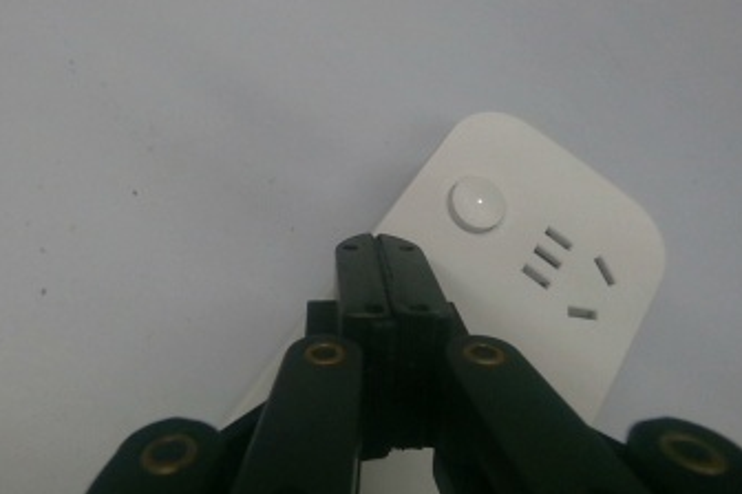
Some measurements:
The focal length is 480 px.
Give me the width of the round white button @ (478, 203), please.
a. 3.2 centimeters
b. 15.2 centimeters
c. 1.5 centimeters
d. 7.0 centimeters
c
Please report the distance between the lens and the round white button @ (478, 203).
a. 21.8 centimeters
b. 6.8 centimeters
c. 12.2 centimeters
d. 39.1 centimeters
c
